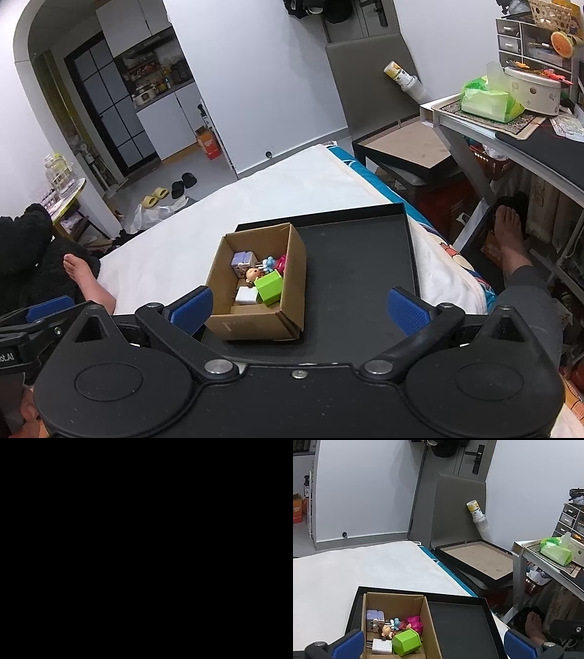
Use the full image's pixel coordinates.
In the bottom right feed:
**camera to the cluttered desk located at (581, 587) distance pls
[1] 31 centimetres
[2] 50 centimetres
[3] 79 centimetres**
2

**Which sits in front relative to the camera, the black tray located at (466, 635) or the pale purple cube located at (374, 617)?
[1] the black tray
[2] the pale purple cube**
2

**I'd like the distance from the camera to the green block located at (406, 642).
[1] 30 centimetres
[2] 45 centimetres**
2

